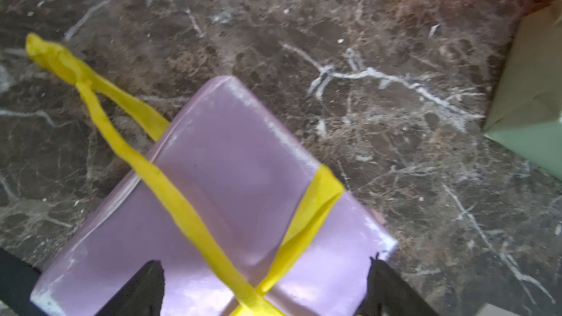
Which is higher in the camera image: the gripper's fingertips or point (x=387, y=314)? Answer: the gripper's fingertips
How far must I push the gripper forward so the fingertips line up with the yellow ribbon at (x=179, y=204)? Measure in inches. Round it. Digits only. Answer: 1
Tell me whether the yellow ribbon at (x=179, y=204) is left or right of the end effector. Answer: left
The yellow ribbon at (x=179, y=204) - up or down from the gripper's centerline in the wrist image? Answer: up
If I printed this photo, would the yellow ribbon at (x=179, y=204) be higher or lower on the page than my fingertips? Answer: higher
